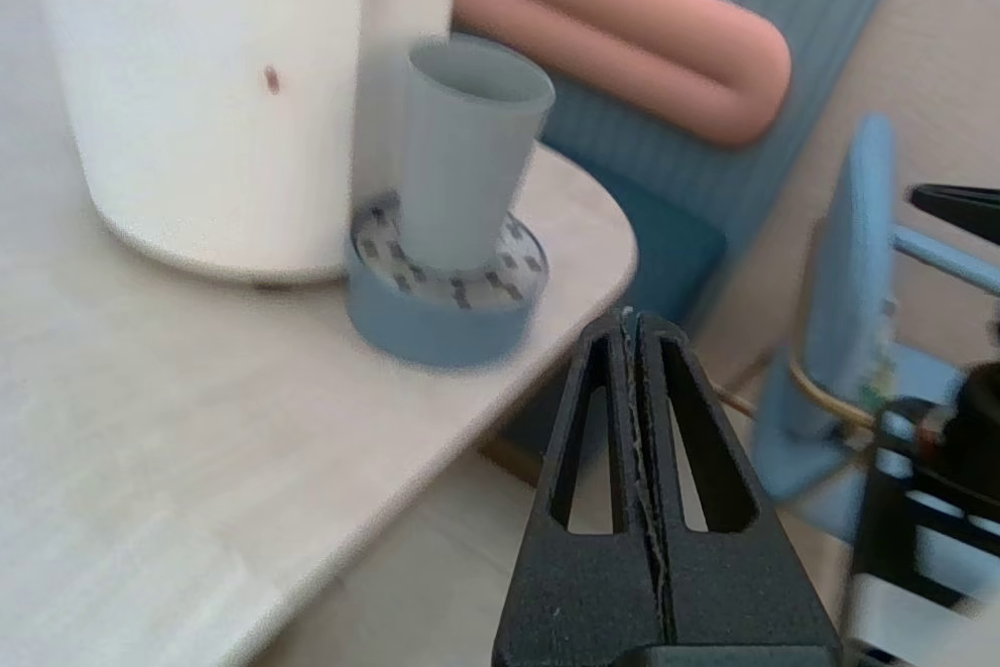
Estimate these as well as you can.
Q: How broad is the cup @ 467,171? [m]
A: 0.065 m
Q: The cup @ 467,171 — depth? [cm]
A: 33.8 cm
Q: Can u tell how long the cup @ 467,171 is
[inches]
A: 5.0 in
